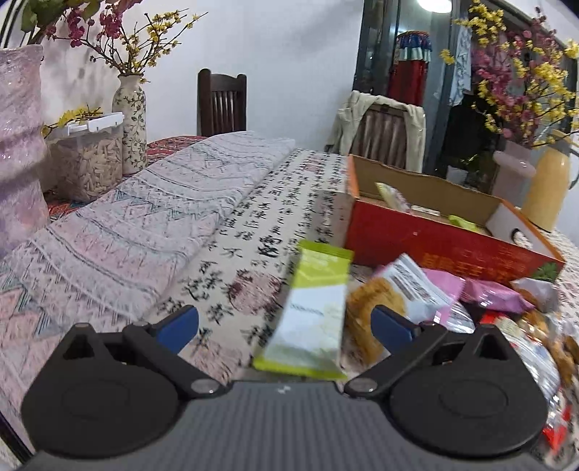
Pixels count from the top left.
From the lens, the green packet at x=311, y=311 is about 18.6 cm away.
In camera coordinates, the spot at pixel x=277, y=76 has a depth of 163.4 cm.
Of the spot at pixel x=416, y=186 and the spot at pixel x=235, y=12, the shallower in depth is the spot at pixel x=416, y=186.
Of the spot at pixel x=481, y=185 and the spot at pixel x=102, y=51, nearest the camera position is the spot at pixel x=102, y=51.
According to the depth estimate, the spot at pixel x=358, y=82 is 173.6 cm from the camera.
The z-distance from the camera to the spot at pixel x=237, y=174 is 43.9 cm.
